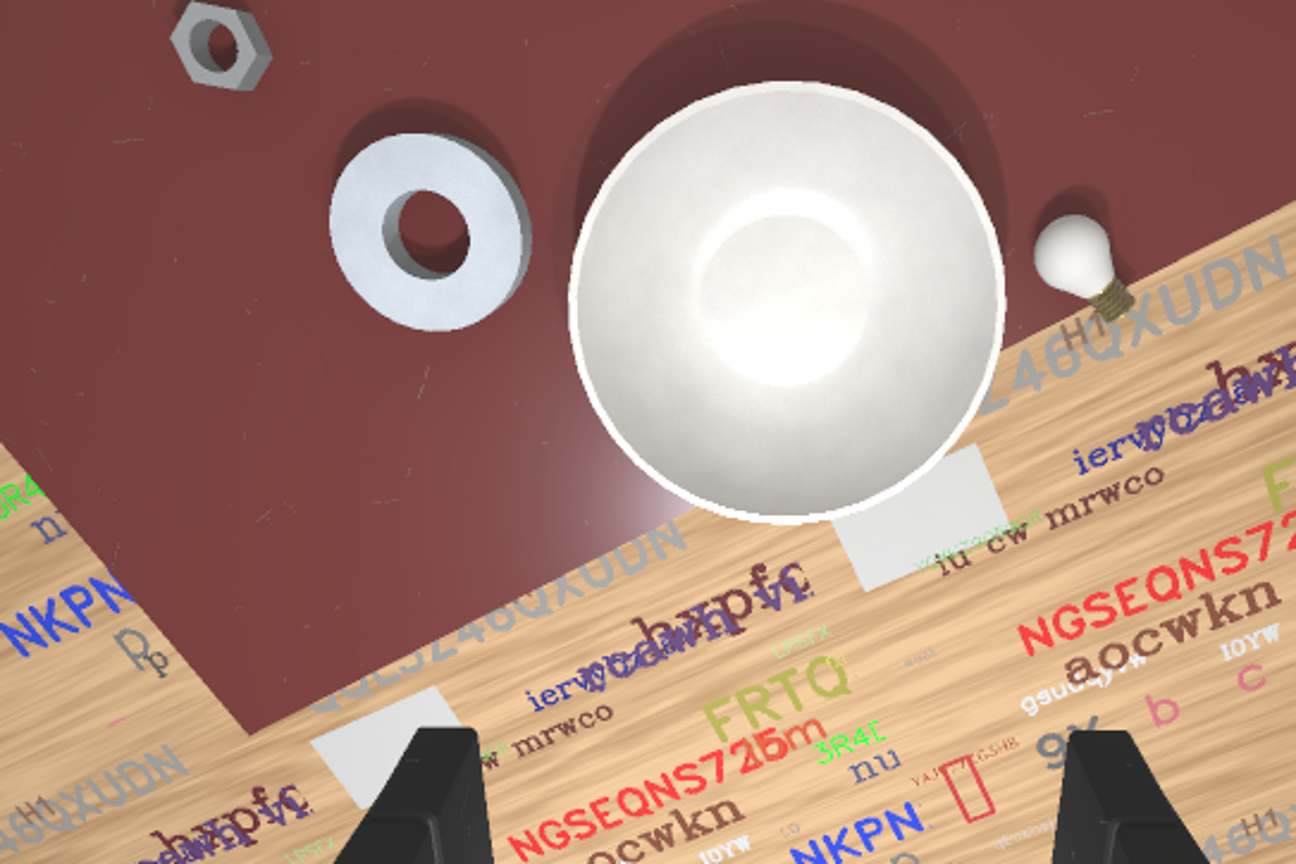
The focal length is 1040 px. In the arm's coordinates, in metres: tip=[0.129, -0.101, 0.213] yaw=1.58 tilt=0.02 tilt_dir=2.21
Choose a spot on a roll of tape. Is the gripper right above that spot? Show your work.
Roll of tape: at (383, 251)
Going straight down, the gripper lands at: (761, 371)
Gap right in the picture ~ -0.140 m
Gap up in the picture ~ 0.048 m
Picture right, in the arm's axes = (cos(yaw), sin(yaw)) = (cos(1.58), sin(1.58)) = (-0.009, 1.000)
Picture up, in the arm's axes = (-sin(yaw), cos(yaw)) = (-1.000, -0.009)
Move = gap right * picture right + gap up * picture up = -0.140 * (-0.009, 1.000) + 0.048 * (-1.000, -0.009) = (-0.047, -0.140) m
Goal = tip + move = (0.129, -0.101) + (-0.047, -0.140) = (0.082, -0.241) m
Distance to move = sqrt((-0.047)**2 + (-0.140)**2) = 0.148 m
Lined up (within 0.02 m)? 0.148 >= 0.02, so no
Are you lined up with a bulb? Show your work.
Bulb: at (1082, 266)
Going straight down, the gripper lands at: (761, 371)
Gap right in the picture ~ 0.117 m
Gap up in the picture ~ 0.044 m
Picture right, in the arm's axes = (cos(yaw), sin(yaw)) = (cos(1.58), sin(1.58)) = (-0.009, 1.000)
Picture up, in the arm's axes = (-sin(yaw), cos(yaw)) = (-1.000, -0.009)
Move = gap right * picture right + gap up * picture up = 0.117 * (-0.009, 1.000) + 0.044 * (-1.000, -0.009) = (-0.045, 0.117) m
Goal = tip + move = (0.129, -0.101) + (-0.045, 0.117) = (0.084, 0.016) m
Distance to move = sqrt((-0.045)**2 + 0.117**2) = 0.125 m
Lined up (within 0.02 m)? 0.125 >= 0.02, so no
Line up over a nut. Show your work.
Nut: at (199, 53)
Going straight down, the gripper lands at: (761, 371)
Gap right in the picture ~ -0.199 m
Gap up in the picture ~ 0.115 m
Picture right, in the arm's axes = (cos(yaw), sin(yaw)) = (cos(1.58), sin(1.58)) = (-0.009, 1.000)
Picture up, in the arm's axes = (-sin(yaw), cos(yaw)) = (-1.000, -0.009)
Move = gap right * picture right + gap up * picture up = -0.199 * (-0.009, 1.000) + 0.115 * (-1.000, -0.009) = (-0.113, -0.200) m
Goal = tip + move = (0.129, -0.101) + (-0.113, -0.200) = (0.016, -0.301) m
Distance to move = sqrt((-0.113)**2 + (-0.200)**2) = 0.230 m
Lined up before the move (within 0.02 m)? 0.230 >= 0.02, so no
